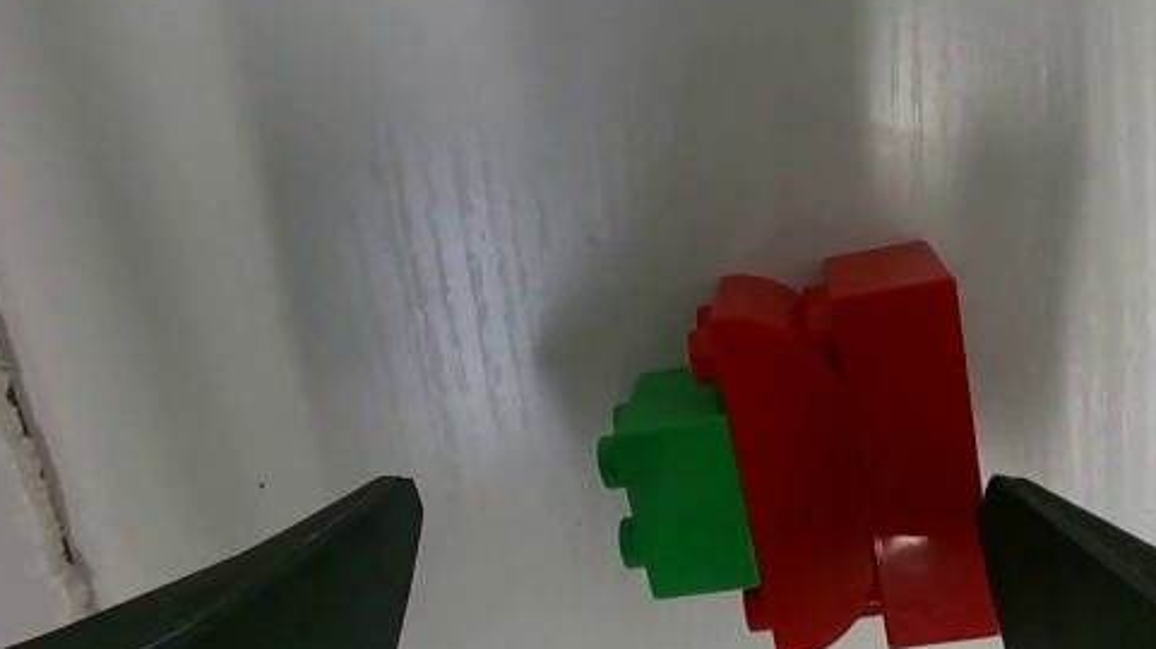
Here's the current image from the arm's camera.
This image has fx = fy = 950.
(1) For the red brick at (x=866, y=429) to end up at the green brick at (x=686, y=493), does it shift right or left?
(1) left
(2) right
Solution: (1) left
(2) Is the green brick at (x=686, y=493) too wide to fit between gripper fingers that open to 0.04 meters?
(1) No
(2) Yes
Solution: (1) No
